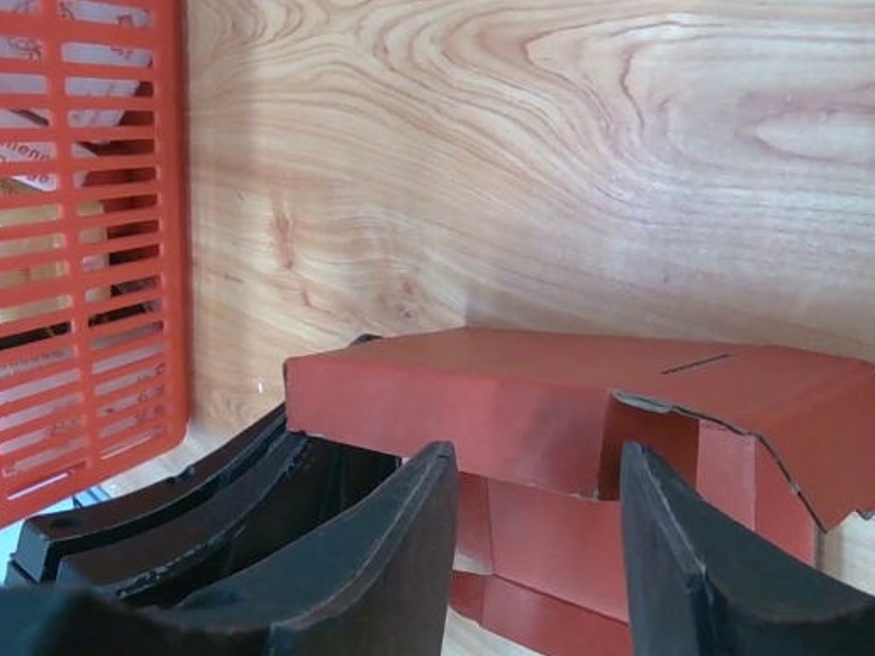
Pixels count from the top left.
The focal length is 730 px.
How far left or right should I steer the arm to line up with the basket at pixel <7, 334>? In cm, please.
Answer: That's 25.2 cm to the left.
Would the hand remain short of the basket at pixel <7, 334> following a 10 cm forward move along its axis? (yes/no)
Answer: Yes
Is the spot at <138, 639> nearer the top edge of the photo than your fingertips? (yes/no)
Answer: No.
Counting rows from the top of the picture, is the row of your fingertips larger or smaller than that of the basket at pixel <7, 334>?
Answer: The row number is larger for the fingertips.
